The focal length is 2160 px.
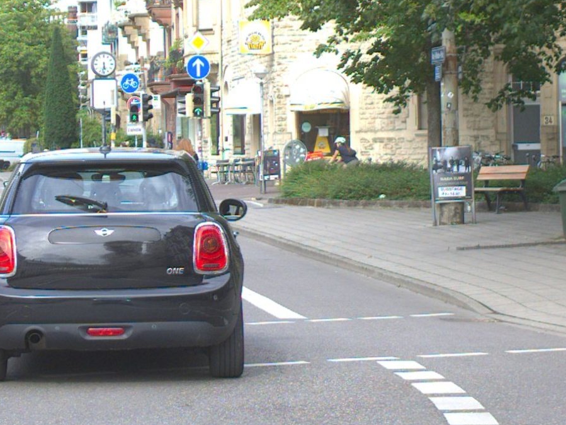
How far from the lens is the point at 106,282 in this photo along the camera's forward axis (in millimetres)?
12508

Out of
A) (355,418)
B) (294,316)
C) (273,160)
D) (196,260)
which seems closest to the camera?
(355,418)

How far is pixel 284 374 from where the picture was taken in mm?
13842

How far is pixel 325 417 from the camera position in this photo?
11673mm

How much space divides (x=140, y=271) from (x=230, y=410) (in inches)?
40.0

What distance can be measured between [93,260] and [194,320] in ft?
2.26

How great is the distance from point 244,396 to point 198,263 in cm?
83

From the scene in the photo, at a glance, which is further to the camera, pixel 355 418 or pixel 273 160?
pixel 273 160

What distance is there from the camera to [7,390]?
12.8m

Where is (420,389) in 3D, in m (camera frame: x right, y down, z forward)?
(0.82, 1.05, 12.96)

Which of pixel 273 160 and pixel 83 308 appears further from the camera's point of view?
pixel 273 160

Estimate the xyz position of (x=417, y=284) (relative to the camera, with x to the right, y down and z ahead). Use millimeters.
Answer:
(1492, 790, 24124)

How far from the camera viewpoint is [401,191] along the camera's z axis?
44.0 meters

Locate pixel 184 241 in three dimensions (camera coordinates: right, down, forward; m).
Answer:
(-0.57, 0.17, 12.60)

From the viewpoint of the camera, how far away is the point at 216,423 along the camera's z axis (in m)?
11.5

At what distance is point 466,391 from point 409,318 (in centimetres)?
658

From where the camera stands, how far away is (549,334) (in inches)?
682

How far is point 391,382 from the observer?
13.2 m

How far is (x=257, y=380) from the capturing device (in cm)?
1288

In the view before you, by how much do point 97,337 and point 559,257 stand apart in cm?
1361

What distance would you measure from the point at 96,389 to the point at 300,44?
5353cm

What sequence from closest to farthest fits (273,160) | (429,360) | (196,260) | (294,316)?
(196,260) < (429,360) < (294,316) < (273,160)
